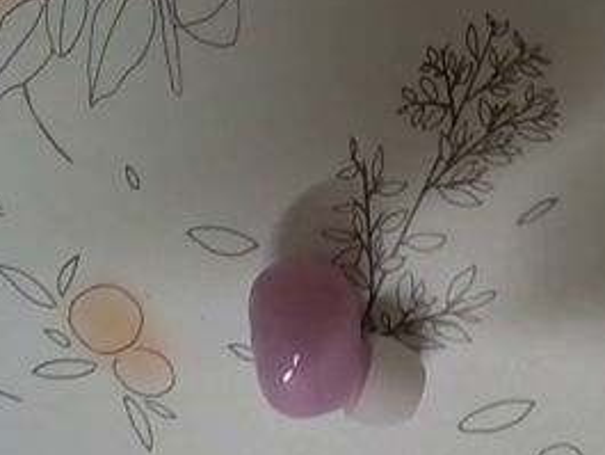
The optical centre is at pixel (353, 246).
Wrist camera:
Locate the loose pink earbud in 3D relative to the camera. Output x, y, z in centimetres, where the axes are x right, y down, z forward.
Answer: (-0.6, 1.1, 11.1)
